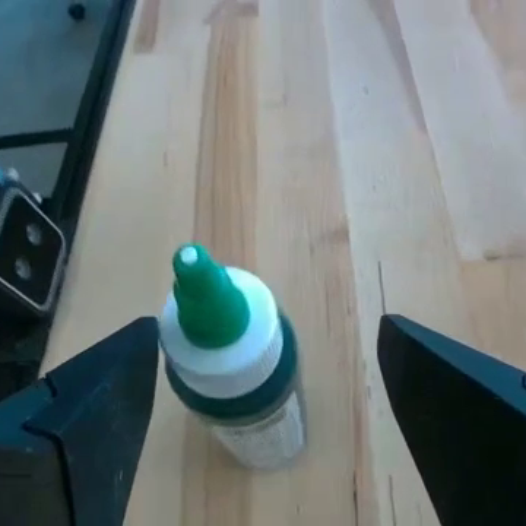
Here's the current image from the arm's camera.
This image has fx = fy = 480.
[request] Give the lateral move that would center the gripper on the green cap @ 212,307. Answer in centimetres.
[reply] 1.5 cm to the left.
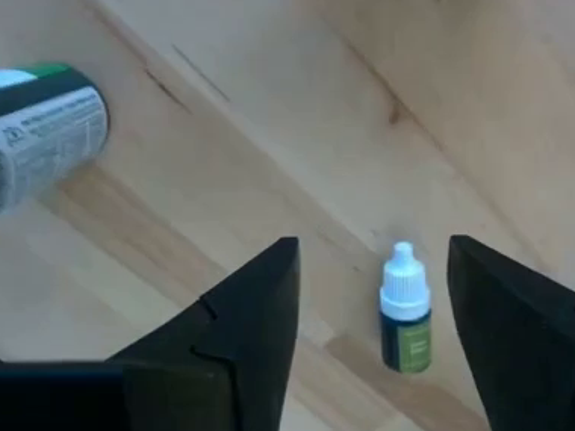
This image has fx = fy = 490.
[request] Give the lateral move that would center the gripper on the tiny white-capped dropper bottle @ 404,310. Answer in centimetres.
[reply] 1.3 cm to the right.
